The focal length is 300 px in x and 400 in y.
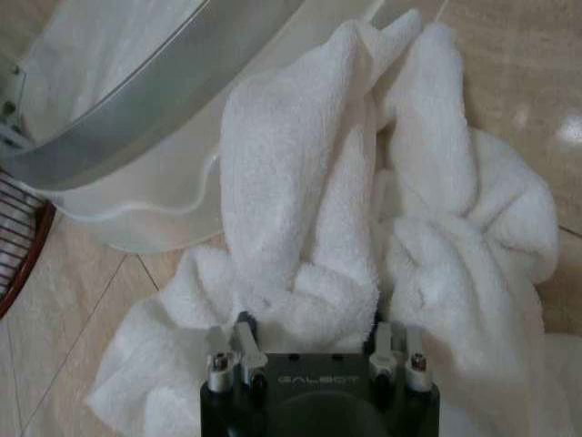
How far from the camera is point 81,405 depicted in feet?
1.570

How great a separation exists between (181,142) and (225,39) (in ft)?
0.341

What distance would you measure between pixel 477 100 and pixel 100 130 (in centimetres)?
40.7

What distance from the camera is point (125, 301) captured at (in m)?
0.504

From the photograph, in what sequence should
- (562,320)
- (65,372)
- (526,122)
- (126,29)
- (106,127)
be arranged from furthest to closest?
(126,29)
(65,372)
(106,127)
(526,122)
(562,320)

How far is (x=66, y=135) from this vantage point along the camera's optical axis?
0.336 meters

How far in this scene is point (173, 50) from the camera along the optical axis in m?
0.298

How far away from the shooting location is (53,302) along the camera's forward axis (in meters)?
0.613

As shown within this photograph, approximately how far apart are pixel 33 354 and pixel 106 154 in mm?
455

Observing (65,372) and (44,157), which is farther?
(65,372)

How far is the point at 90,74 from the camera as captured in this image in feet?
2.149

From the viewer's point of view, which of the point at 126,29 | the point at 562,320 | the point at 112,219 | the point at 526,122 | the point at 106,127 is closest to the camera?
the point at 562,320

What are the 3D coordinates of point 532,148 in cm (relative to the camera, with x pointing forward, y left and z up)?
(26.9, -21.5, 5.2)

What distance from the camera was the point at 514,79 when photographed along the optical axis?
0.969 ft

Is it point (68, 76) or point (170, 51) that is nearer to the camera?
point (170, 51)

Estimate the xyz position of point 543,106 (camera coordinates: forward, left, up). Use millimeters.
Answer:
(277, -232, 83)

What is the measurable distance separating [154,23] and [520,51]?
58.7 centimetres

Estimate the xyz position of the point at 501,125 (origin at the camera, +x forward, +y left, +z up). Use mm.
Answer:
(285, -199, 72)

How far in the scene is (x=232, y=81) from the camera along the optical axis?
31.1cm

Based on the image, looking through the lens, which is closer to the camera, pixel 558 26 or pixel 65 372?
pixel 558 26

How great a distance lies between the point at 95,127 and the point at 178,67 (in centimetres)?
11.5

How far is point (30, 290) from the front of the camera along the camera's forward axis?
67.3 centimetres

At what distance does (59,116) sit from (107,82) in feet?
0.509
